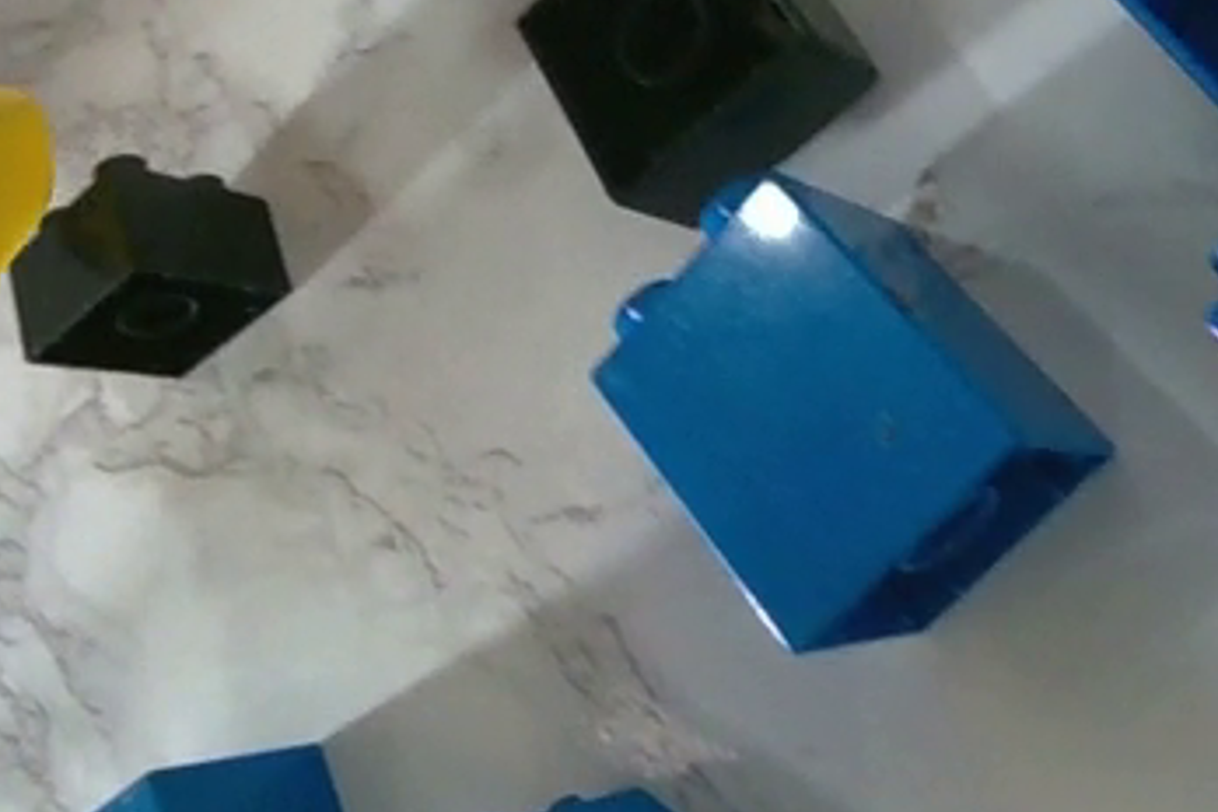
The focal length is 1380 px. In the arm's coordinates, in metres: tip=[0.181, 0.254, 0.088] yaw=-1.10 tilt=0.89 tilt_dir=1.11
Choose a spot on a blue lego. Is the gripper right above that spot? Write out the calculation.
Blue lego: pixel (848, 425)
Where the gripper would land: (1003, 691)
Gap right in the image ≈ -0.002 m
Gap up in the image ≈ 0.027 m
Image right, in the arm's axes = (cos(yaw), sin(yaw)) = (cos(-1.10), sin(-1.10)) = (0.454, -0.891)
Image up, in the arm's axes = (-sin(yaw), cos(yaw)) = (0.891, 0.454)
Move = gap right * image right + gap up * image up = -0.002 * (0.454, -0.891) + 0.027 * (0.891, 0.454) = (0.023, 0.014) m
New position = tip + move = (0.181, 0.254) + (0.023, 0.014) = (0.204, 0.268) m
Length of the move = sqrt(0.023^2 + 0.014^2) = 0.027 m
Lined up (within 0.02 m)? 0.027 >= 0.02, so no
